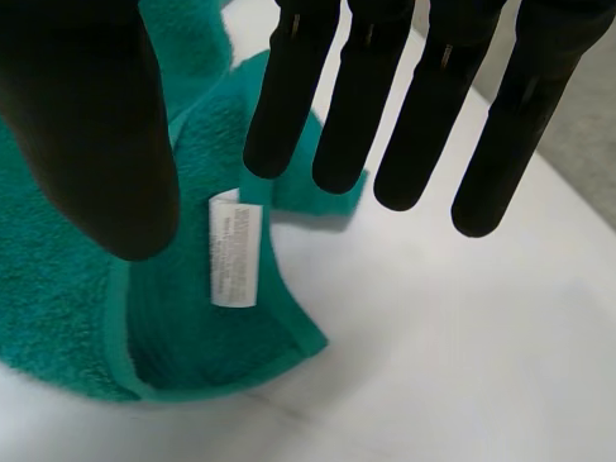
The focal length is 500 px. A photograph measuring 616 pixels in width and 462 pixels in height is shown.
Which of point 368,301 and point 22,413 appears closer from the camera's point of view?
point 22,413

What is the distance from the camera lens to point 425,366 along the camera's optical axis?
0.270 m

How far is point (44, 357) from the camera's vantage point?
167 mm

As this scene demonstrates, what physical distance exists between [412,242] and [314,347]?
128 mm

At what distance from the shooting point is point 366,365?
0.251m

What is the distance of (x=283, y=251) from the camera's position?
276 millimetres

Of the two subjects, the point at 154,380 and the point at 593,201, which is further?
the point at 593,201

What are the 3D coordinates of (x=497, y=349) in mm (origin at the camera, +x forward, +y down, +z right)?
(308, 74, 119)

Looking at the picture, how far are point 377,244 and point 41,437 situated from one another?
211 mm

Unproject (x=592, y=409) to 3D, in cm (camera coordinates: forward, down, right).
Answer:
(31.7, 11.6, 18.5)

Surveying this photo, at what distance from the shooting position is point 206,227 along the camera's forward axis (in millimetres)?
224

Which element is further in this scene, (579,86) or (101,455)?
(579,86)

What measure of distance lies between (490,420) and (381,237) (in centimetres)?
12.5

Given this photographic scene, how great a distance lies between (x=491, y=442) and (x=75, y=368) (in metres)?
0.209

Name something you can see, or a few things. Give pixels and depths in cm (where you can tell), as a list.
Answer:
- towel (20,282)
- label (235,251): 21.8 cm

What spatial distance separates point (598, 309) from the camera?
0.404 meters

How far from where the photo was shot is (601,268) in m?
0.454

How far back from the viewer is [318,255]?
28.6 cm
